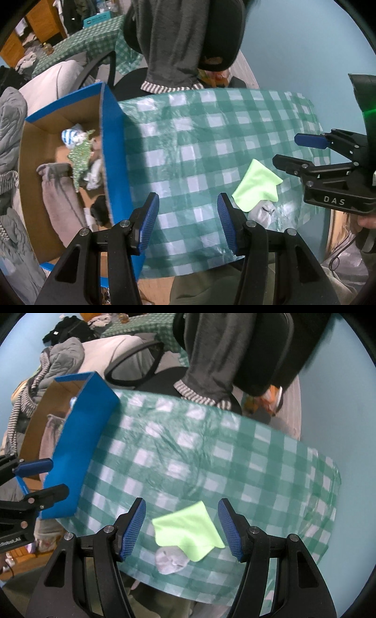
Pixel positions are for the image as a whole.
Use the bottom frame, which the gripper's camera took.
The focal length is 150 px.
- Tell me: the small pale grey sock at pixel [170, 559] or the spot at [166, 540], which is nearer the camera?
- The small pale grey sock at pixel [170, 559], I think.
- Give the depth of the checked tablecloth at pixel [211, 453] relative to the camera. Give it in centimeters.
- It's about 25.3 centimeters away.
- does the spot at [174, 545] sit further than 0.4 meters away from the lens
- No.
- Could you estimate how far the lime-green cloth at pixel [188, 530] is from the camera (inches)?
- Approximately 8.8 inches.
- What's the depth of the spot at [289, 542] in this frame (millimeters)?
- Around 58 millimeters.
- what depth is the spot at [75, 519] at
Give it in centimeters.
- Approximately 25.9 centimeters.
